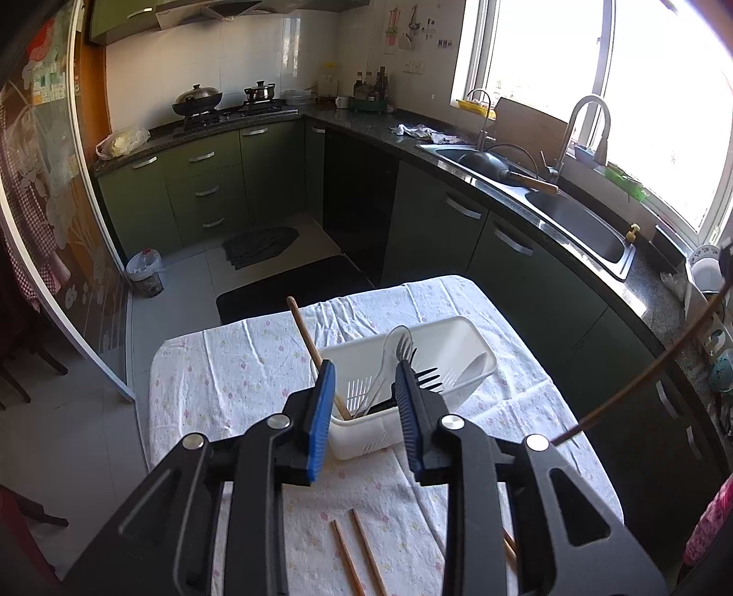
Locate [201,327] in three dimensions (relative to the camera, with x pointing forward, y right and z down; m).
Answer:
(1.259, -0.826, 0.137)

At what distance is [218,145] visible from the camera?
1241mm

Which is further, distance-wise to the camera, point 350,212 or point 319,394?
point 350,212

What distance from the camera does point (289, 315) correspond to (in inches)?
16.93

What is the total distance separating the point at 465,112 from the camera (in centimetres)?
114.8

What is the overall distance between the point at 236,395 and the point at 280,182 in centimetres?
162.7

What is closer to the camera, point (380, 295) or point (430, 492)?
point (430, 492)

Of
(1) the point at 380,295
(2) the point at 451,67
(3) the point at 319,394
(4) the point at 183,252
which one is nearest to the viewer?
(3) the point at 319,394

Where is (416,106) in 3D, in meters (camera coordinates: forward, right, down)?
(1.381, 0.311, -1.164)

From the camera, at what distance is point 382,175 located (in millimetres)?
1039

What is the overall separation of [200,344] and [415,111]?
1.676 m

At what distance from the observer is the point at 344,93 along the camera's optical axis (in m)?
1.690

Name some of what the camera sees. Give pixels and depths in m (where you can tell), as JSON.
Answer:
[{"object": "white utensil basket", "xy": [463, 342], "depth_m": 0.244}, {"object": "wooden chopstick", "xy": [306, 335]}, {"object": "flowered tablecloth", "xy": [238, 367], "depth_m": 0.363}, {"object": "sink", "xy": [577, 229], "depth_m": 0.784}]

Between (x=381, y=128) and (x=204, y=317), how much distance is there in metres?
1.273

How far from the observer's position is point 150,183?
113.3 cm

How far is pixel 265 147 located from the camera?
1.417 m

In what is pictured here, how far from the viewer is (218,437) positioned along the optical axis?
11.33 inches

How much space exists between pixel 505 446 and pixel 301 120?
1.788 metres
